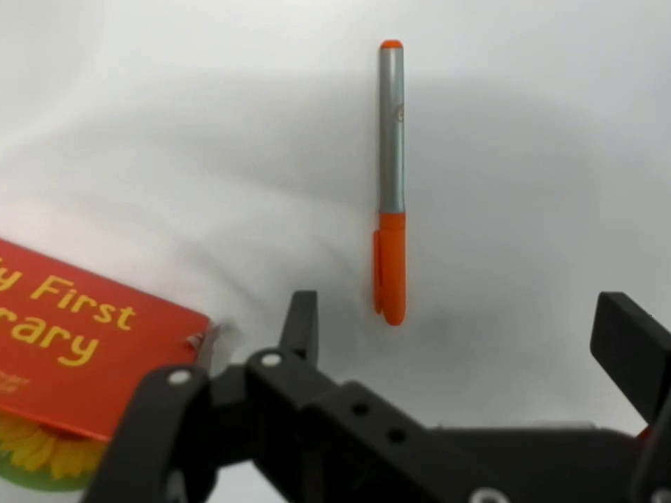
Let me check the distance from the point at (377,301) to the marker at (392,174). 7.0 cm
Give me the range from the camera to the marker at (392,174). 24.0 cm
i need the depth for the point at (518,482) 8.1 cm
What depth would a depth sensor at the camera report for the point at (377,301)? 27.0 cm
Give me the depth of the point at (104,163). 23.7 cm
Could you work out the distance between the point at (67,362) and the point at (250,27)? 15.3 cm
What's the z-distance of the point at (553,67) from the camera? 22.7 cm
